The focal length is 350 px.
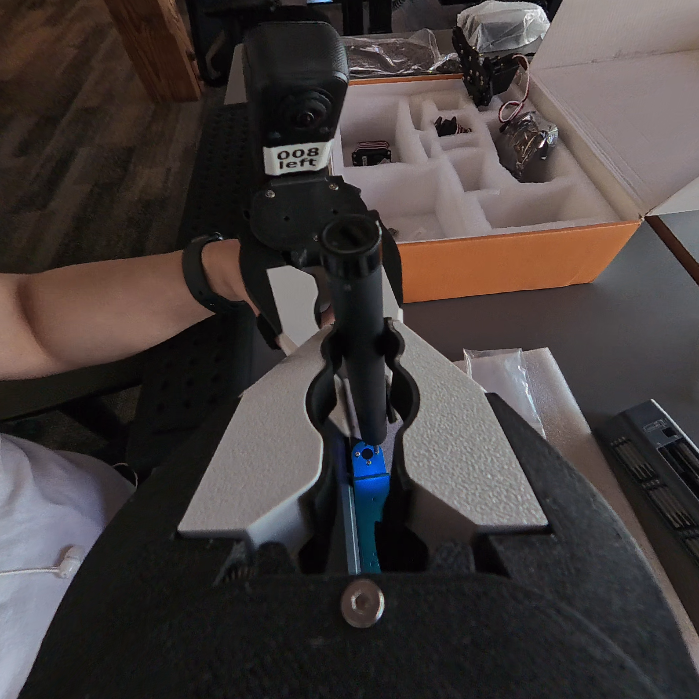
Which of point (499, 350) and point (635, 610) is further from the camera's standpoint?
point (499, 350)

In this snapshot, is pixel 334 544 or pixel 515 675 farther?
pixel 334 544

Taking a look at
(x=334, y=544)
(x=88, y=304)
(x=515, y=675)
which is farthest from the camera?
(x=88, y=304)

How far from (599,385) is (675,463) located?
92 millimetres

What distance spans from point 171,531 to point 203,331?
1.057 ft

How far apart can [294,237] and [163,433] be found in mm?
209

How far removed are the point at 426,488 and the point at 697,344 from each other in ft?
1.431

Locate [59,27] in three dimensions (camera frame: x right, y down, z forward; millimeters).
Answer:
(-2339, -2609, 3058)

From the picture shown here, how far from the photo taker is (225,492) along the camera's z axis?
0.233 feet

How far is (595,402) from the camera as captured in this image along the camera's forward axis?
0.315 m

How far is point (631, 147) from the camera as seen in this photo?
1.242 feet

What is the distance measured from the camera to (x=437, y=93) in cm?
49.8

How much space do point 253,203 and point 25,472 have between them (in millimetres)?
290

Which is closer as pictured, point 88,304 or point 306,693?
point 306,693

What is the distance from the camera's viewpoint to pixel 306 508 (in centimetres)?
7.0

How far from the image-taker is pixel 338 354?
13.0cm

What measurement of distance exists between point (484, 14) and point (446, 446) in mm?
953

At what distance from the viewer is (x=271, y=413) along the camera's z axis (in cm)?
9.0

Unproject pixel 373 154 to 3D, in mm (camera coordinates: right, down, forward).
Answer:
(35, -269, 493)

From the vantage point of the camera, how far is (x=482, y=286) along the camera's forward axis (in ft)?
1.234

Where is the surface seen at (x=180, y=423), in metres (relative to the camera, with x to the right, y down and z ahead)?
(-0.144, 0.063, 0.310)

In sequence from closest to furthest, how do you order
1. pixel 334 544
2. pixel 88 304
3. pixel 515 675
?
1. pixel 515 675
2. pixel 334 544
3. pixel 88 304

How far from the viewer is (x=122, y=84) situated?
2409 millimetres
